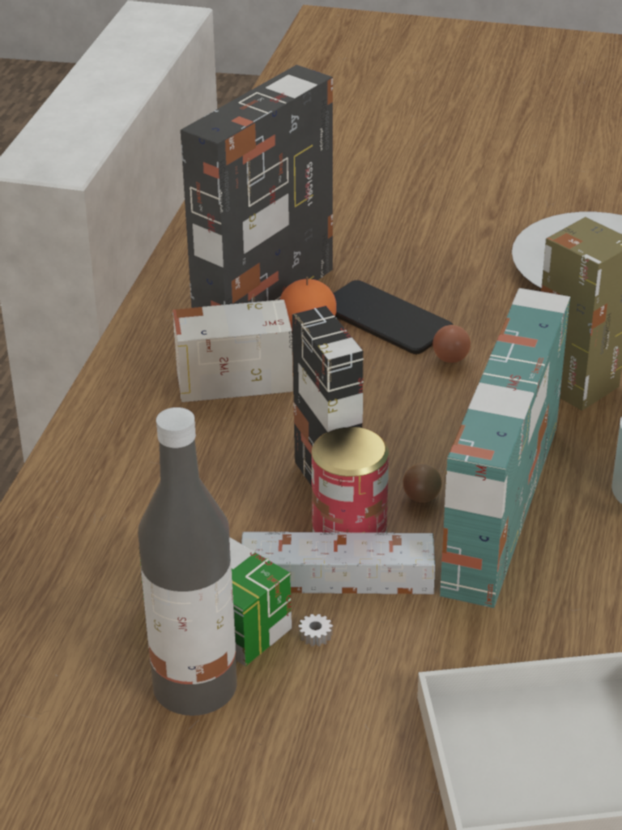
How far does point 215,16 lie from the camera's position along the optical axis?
4476 millimetres

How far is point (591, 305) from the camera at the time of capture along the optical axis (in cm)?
171.9

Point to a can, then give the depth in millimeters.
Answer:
[350, 481], 1554 millimeters

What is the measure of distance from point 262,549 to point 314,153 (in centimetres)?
54.6

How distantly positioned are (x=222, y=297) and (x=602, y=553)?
1.757 ft

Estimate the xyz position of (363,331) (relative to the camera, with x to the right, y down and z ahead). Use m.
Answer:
(0.061, -0.097, 1.925)

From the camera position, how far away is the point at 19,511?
5.496ft

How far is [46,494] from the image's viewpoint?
5.565 feet

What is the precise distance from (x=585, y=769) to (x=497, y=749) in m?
0.076

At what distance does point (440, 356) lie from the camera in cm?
185.8

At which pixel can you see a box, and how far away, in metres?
(323,381), 1.583 metres

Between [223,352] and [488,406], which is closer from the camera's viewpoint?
[488,406]

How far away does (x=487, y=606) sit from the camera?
5.111 feet

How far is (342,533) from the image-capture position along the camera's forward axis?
1586mm

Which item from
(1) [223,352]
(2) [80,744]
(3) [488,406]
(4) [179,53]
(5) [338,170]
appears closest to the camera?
(2) [80,744]

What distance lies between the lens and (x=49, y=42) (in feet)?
15.115

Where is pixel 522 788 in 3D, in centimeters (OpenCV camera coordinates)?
(17.8, 31.3, 138.2)

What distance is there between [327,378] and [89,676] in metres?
0.356

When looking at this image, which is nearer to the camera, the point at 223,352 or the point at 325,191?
the point at 223,352
